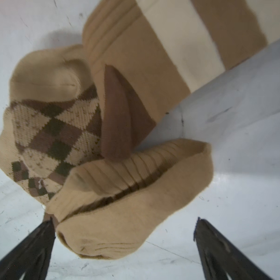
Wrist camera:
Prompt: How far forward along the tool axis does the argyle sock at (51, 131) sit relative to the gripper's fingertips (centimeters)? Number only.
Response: 3.7

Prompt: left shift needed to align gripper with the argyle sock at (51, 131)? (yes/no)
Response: Yes

